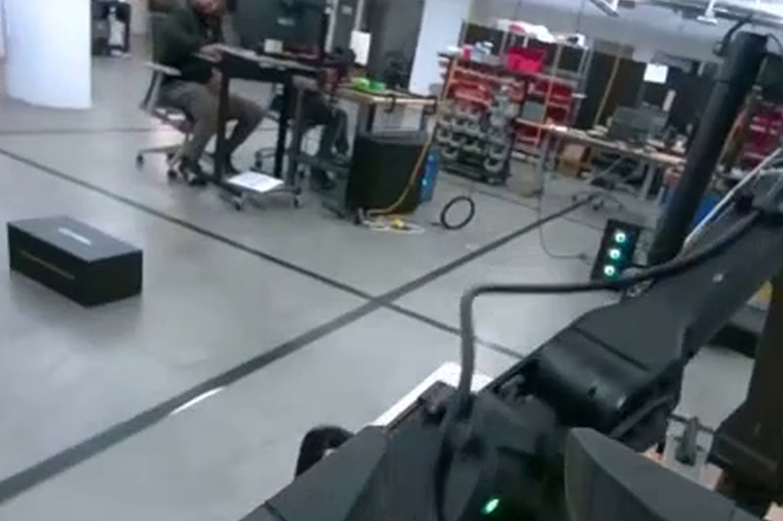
depth to the box at (84, 264)	8.7 feet
the box at (84, 264) real-world length	2.1 feet
